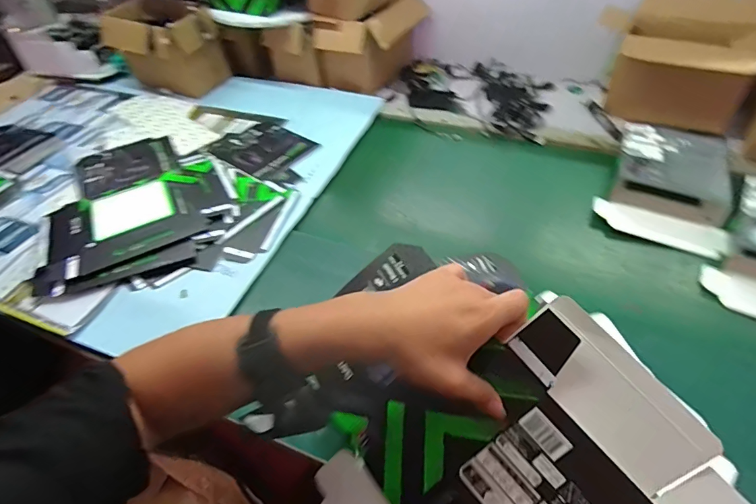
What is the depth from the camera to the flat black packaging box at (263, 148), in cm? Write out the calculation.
Opposite edges: (207, 150), (317, 144)
Actual size across the view ~ 22.6 cm
Size in pixels = sqrt((317 - 207)**2 + (150 - 144)**2) = 110 px
Focal length ~ 430 px
Distance = focal length * actual size / size in pixels = 430 * 22.6 / 110 = 88.3 cm
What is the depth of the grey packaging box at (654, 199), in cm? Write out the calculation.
Opposite edges: (593, 202), (729, 243)
Actual size across the view ~ 23.6 cm
Size in pixels = sqrt((729 - 593)**2 + (243 - 202)**2) = 142 px
Distance = focal length * actual size / size in pixels = 430 * 23.6 / 142 = 71.5 cm
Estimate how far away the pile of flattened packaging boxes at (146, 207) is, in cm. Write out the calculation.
Opposite edges: (30, 280), (237, 194)
Actual size across the view ~ 40.1 cm
Size in pixels = sqrt((237 - 30)**2 + (280 - 194)**2) = 224 px
Distance = focal length * actual size / size in pixels = 430 * 40.1 / 224 = 77.0 cm
